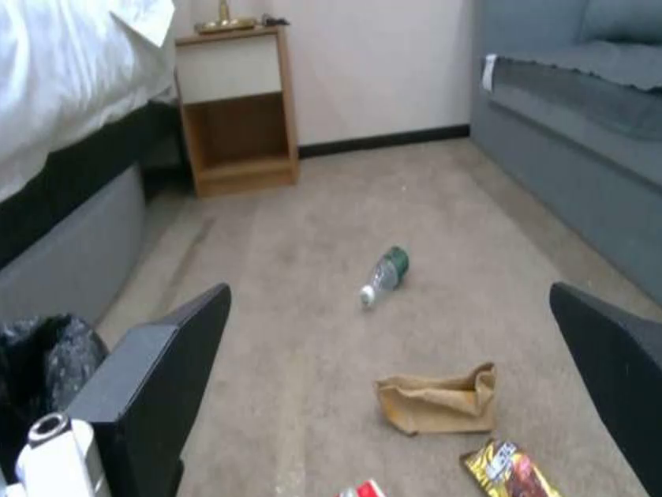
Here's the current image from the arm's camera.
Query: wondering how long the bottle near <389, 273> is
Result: 5.7 in
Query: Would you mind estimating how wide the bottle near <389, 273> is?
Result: 2.4 in
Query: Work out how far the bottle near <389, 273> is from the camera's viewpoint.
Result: 34.4 in
